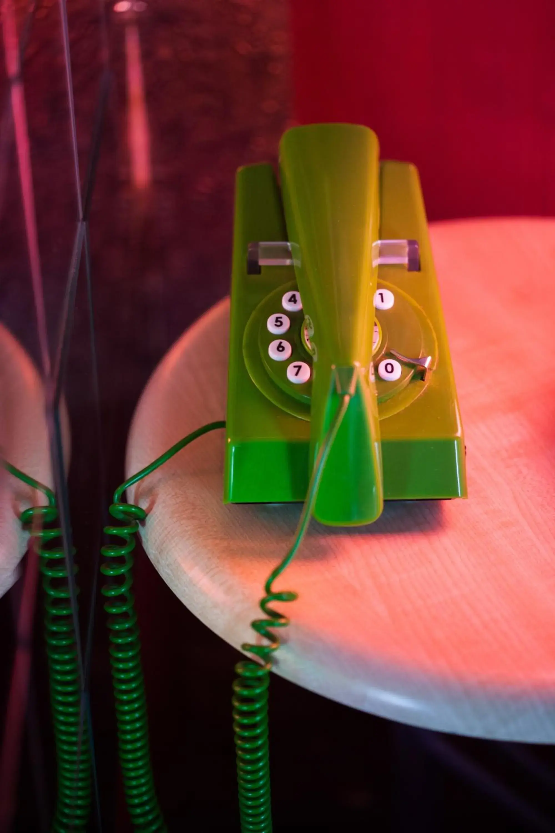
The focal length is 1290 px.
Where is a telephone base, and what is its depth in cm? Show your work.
Pixel: (292, 470)
Edge pixels: (226, 473), (463, 468)
Size in pixels = sqrt((463 - 226)**2 + (473 - 468)**2) = 237 px
Real size ~ 10.7 cm
Distance from the camera = focal length * real size / size in pixels = 1290 * 10.7 / 237 = 58.2 cm
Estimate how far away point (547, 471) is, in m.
0.603
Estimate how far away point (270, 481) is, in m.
0.578
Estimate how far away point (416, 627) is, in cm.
53.1
